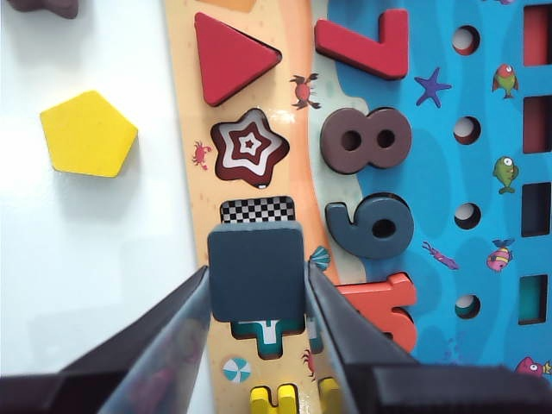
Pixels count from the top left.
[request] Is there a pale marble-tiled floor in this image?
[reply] No.
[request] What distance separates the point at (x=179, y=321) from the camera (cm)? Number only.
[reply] 8.5
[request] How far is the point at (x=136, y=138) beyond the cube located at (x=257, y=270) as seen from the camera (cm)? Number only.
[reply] 6.7
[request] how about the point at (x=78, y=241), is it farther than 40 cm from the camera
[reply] No.
